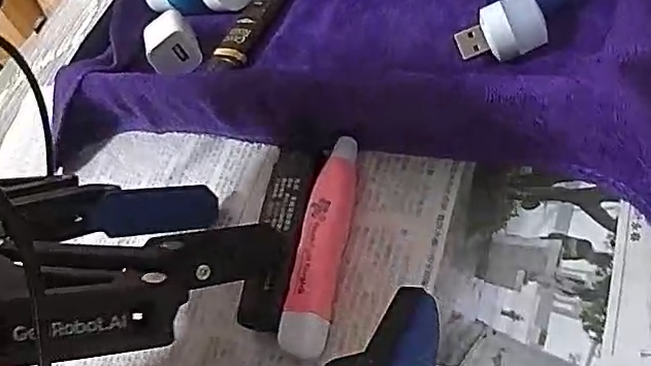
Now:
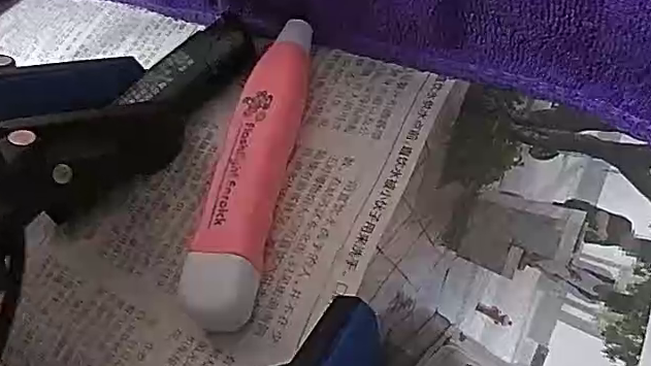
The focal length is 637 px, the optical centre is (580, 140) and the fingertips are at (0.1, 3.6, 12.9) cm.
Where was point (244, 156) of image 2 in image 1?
[314, 243]
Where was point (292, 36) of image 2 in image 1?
[342, 152]
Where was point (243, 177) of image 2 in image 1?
[315, 258]
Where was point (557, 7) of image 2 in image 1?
[518, 111]
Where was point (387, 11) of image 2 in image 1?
[408, 123]
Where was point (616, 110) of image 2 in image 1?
[573, 167]
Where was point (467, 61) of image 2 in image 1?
[470, 149]
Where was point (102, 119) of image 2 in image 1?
[224, 232]
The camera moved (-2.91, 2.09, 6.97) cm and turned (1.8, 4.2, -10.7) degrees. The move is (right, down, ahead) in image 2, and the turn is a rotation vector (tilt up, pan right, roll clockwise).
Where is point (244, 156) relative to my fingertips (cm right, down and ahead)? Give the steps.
Same point in image 1: (314, 243)
Lens distortion: too large to triangulate
Depth ≈ 13.2 cm
Right of the camera ≈ -7.7 cm
Down from the camera ≈ 0.4 cm
Offset = (right, down, depth) - fingertips = (-7.7, 0.4, 13.2) - (0.1, 3.6, 12.9) = (-7.8, -3.2, 0.3) cm
Is that point where the fingertips would close? no
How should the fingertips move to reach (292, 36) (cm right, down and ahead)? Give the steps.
Same point in image 1: (342, 152)
Lens distortion: too large to triangulate
Depth ≈ 15.9 cm
Right of the camera ≈ -7.8 cm
Down from the camera ≈ -2.8 cm
Offset = (right, down, depth) - fingertips = (-7.8, -2.8, 15.9) - (0.1, 3.6, 12.9) = (-7.9, -6.4, 3.0) cm
Is that point where the fingertips would close? no
